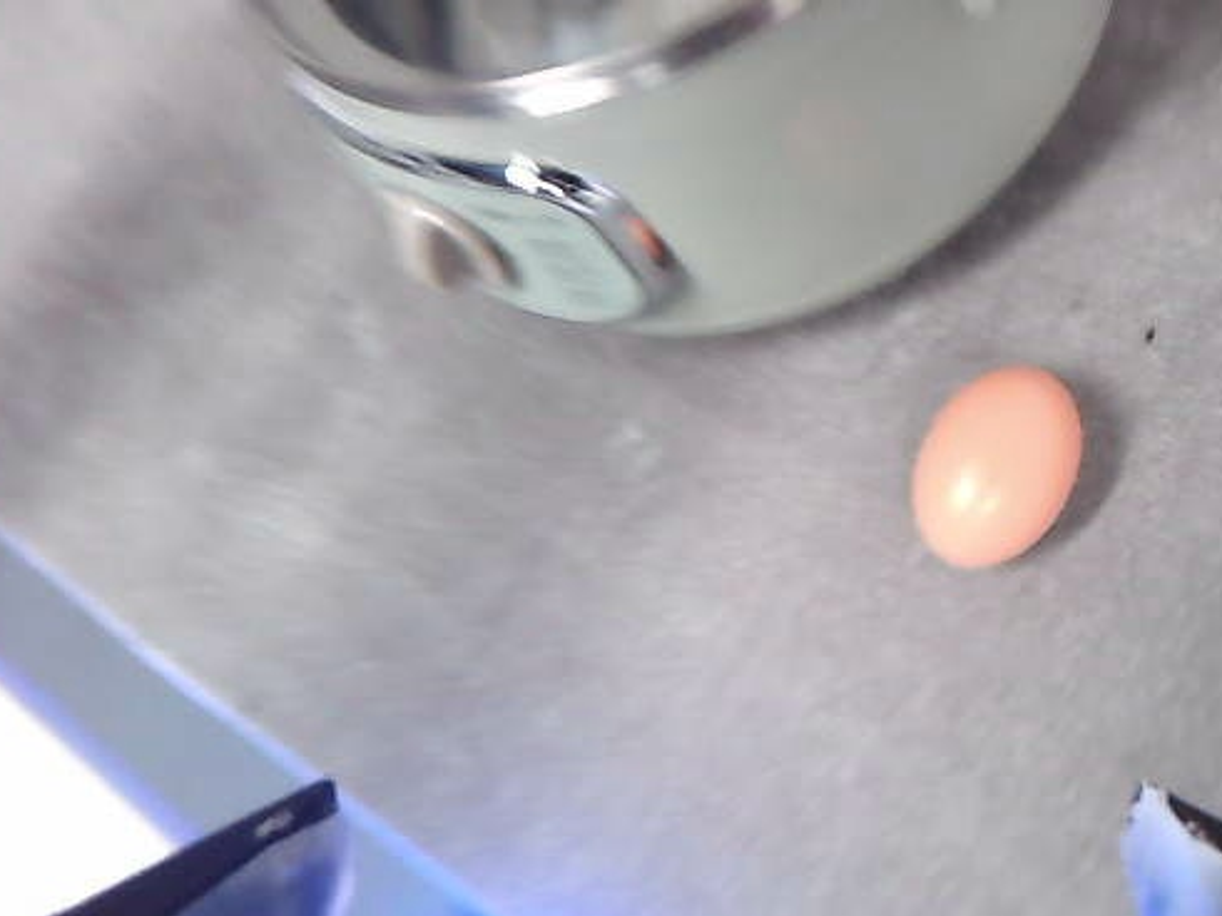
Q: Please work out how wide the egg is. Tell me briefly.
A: roughly 4.1 cm
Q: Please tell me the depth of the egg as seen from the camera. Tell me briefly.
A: Somewhere near 30.2 cm.
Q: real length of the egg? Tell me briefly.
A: Roughly 5.9 cm.
